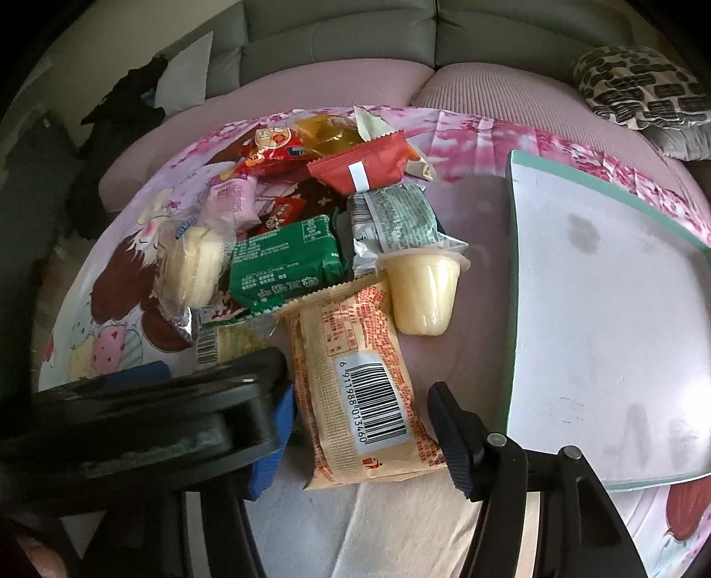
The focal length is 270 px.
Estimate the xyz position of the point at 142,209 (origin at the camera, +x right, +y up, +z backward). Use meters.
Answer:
(-0.305, 0.147, -0.271)

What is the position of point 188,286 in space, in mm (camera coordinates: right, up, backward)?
(-106, 17, -144)

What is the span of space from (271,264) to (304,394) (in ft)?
0.27

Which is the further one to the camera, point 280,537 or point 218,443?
point 280,537

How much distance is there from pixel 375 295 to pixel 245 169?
0.573 feet

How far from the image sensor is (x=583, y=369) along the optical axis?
113mm

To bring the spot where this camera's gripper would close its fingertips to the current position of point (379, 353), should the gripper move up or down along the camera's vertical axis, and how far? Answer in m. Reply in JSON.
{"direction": "up", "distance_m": 0.020}

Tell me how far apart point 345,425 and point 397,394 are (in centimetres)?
2.4

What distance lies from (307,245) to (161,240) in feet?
0.33

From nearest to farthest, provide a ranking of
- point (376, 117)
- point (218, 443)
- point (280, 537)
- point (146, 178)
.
point (218, 443)
point (280, 537)
point (376, 117)
point (146, 178)

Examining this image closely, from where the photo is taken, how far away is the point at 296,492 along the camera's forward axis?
0.11 metres

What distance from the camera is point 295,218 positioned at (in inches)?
7.59

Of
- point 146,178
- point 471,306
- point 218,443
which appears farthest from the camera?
point 146,178

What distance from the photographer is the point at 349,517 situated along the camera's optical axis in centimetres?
10.2

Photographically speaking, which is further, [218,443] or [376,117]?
[376,117]

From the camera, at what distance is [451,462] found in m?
0.08

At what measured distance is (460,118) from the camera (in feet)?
0.87

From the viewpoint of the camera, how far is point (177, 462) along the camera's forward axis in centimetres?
4.8

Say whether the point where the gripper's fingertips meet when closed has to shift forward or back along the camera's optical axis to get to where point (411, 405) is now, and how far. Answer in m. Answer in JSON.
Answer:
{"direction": "back", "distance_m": 0.024}

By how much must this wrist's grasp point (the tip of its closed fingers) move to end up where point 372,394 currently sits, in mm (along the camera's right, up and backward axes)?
(4, 5, 23)

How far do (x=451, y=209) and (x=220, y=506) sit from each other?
0.21 metres

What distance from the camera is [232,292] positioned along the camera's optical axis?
152 millimetres

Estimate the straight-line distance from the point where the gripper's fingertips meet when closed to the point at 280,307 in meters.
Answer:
0.06

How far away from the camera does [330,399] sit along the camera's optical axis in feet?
0.35

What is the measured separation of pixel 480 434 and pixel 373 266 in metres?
0.11

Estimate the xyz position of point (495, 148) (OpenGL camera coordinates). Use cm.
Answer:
(13.7, 16.8, -21.6)

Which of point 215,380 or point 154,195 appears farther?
point 154,195
